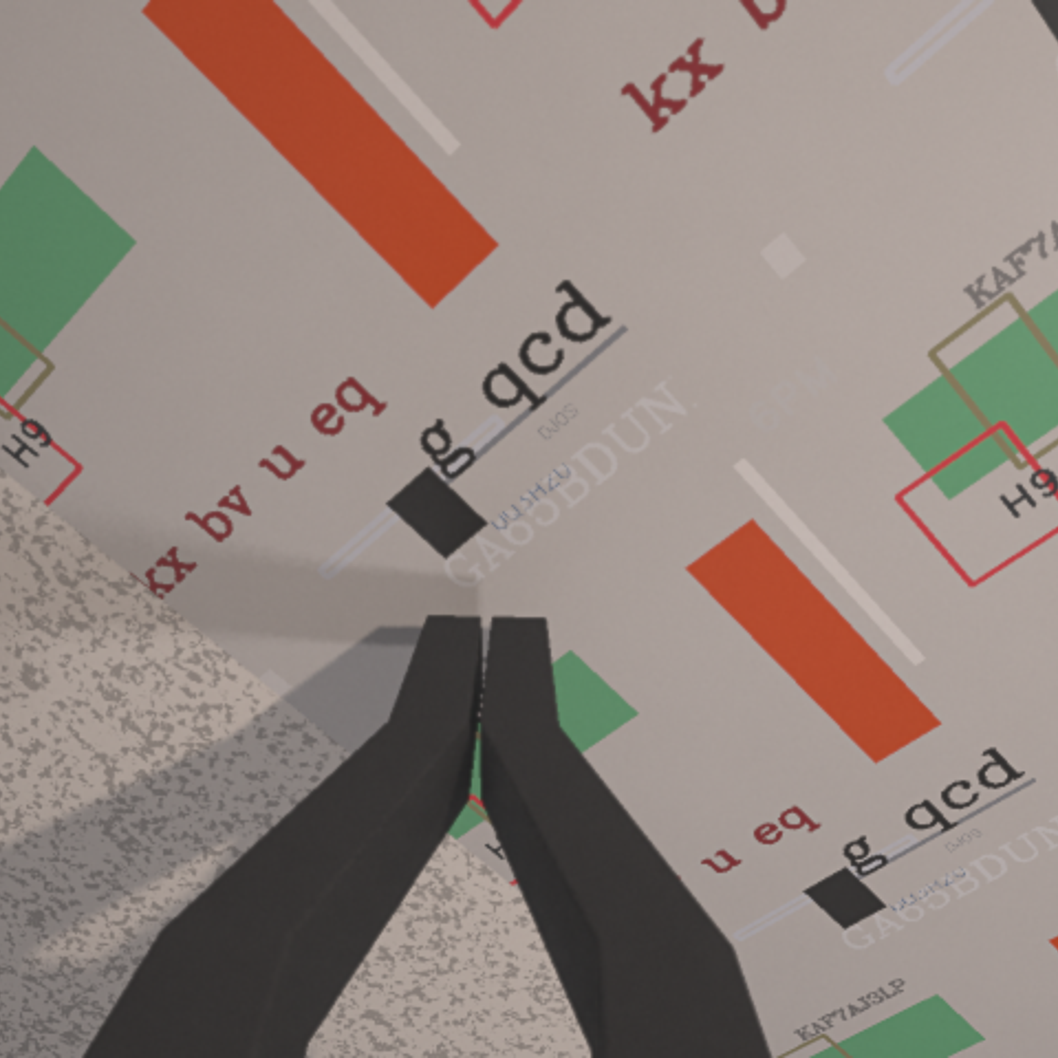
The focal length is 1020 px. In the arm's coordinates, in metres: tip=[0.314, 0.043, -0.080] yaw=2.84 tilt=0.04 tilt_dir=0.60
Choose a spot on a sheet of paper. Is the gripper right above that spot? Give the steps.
Sheet of paper: at (759, 435)
Where the gripper would land: (493, 615)
Gap right in the picture ≈ 0.042 m
Gap up in the picture ≈ 0.034 m
Picture right, in the arm's axes = (cos(yaw), sin(yaw)) = (cos(2.84), sin(2.84)) = (-0.955, 0.297)
Picture up, in the arm's axes = (-sin(yaw), cos(yaw)) = (-0.297, -0.955)
Move = gap right * picture right + gap up * picture up = 0.042 * (-0.955, 0.297) + 0.034 * (-0.297, -0.955) = (-0.050, -0.020) m
New position = tip + move = (0.314, 0.043) + (-0.050, -0.020) = (0.264, 0.023) m
Length of the move = sqrt((-0.050)^2 + (-0.020)^2) = 0.054 m
Lined up (within 0.02 m)? 0.054 >= 0.02, so no
